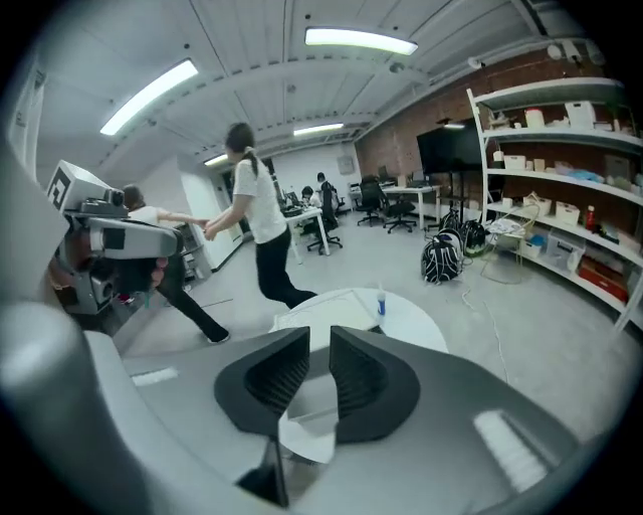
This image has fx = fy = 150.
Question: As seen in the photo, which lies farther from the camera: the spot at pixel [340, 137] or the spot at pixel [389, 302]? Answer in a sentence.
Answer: Out of the spot at pixel [340, 137] and the spot at pixel [389, 302], the one further from the camera is the spot at pixel [340, 137].

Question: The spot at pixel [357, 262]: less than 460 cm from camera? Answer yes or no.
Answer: Yes.

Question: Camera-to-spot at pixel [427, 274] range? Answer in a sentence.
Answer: From the lens, the spot at pixel [427, 274] is about 129 cm away.

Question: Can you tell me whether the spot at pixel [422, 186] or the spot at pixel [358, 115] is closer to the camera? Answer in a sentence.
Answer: Of the spot at pixel [422, 186] and the spot at pixel [358, 115], the camera is closer to the spot at pixel [422, 186].

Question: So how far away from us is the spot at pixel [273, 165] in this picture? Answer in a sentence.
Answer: The z-distance from the camera to the spot at pixel [273, 165] is 473 cm.

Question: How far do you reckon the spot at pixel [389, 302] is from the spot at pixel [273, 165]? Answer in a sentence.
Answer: The distance separating the spot at pixel [389, 302] and the spot at pixel [273, 165] is roughly 562 cm.

